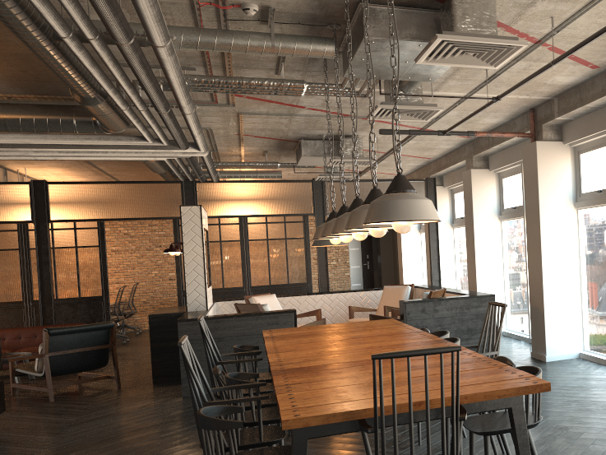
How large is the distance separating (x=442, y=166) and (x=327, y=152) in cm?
287

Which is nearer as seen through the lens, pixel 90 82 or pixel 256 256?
pixel 90 82

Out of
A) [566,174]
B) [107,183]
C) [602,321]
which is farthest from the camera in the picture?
[107,183]

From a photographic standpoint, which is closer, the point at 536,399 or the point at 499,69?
the point at 536,399

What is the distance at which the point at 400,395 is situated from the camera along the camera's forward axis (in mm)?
3034

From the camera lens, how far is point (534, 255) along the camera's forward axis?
801cm

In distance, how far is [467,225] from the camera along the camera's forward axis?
10.9 meters

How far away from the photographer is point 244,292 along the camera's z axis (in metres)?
13.4

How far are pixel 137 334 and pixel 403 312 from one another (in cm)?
886

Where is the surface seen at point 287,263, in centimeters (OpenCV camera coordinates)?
(-25, 67, 1345)

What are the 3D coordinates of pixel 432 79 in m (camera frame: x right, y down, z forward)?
(1.04, -1.26, 5.85)

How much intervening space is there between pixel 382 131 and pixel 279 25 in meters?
2.68

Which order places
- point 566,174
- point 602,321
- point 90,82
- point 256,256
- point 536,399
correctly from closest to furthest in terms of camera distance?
point 536,399 < point 90,82 < point 602,321 < point 566,174 < point 256,256

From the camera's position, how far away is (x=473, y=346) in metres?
4.83

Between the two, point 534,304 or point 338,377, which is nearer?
point 338,377

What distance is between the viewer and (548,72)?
6.40 metres

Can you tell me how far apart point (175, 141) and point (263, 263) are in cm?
545

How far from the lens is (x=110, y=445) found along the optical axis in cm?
624

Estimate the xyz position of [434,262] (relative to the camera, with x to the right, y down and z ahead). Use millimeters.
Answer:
(2295, 630, 12582)

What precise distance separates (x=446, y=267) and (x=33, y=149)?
720 centimetres

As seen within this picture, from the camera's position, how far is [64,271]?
13.2m

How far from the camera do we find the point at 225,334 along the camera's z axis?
8.13m

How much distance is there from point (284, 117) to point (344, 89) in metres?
2.45
